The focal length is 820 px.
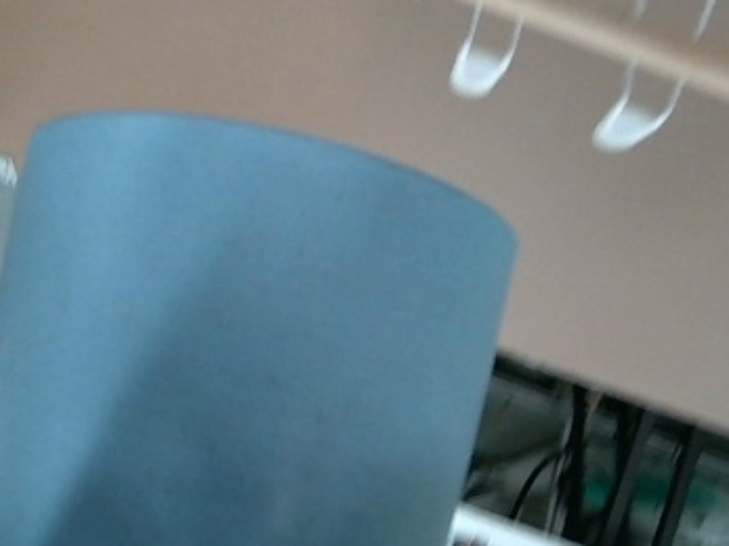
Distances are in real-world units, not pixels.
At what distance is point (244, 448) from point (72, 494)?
21 millimetres

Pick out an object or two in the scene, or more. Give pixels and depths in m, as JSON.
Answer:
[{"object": "cup", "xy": [217, 473], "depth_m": 0.092}]

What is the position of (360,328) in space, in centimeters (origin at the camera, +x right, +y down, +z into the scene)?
(-0.1, 0.7, 9.7)

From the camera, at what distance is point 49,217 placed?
10.0cm

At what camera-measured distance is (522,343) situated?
96.3 centimetres

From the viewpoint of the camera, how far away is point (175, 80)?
0.684 m

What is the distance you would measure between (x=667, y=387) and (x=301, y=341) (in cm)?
93.7

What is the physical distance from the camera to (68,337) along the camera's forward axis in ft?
0.310

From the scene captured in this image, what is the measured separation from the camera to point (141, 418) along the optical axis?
0.091 metres

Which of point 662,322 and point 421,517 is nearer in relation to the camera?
point 421,517

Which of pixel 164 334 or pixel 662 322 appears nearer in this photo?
pixel 164 334

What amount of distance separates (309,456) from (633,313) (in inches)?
30.76

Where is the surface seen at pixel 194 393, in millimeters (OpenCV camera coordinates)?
(-20, 14, 92)

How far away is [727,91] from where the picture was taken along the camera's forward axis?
11.73 inches

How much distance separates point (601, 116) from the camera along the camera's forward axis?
59.6 centimetres

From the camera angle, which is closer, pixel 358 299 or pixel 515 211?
pixel 358 299

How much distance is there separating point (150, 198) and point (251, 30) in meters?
0.542

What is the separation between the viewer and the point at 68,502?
92mm
